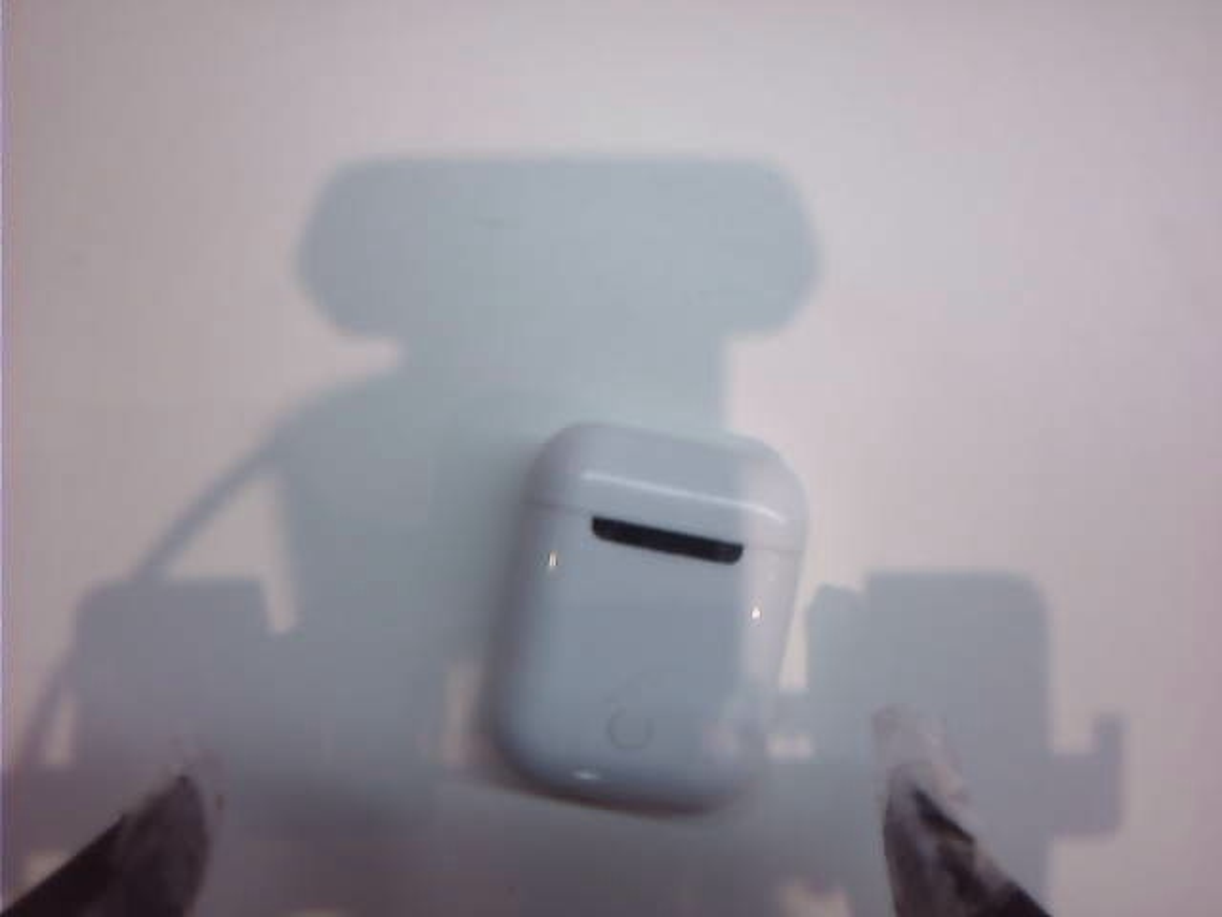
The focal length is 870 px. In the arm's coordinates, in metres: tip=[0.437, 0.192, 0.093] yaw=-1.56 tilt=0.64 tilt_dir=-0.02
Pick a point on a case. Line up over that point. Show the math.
Case: at (650, 612)
Where the gripper would land: (557, 736)
Error right in the image ≈ 0.012 m
Error up in the image ≈ 0.018 m
Image right, in the arm's axes = (cos(yaw), sin(yaw)) = (cos(-1.56), sin(-1.56)) = (0.011, -1.000)
Image up, in the arm's axes = (-sin(yaw), cos(yaw)) = (1.000, 0.011)
Move = error right × image right + error up × image up = 0.012 × (0.011, -1.000) + 0.018 × (1.000, 0.011) = (0.018, -0.012) m
New position = tip + move = (0.437, 0.192) + (0.018, -0.012) = (0.455, 0.180) m
Length of the move = √(0.018² + (-0.012)²) = 0.022 m
Lined up already (within 0.02 m)? 0.022 ≥ 0.02, so no
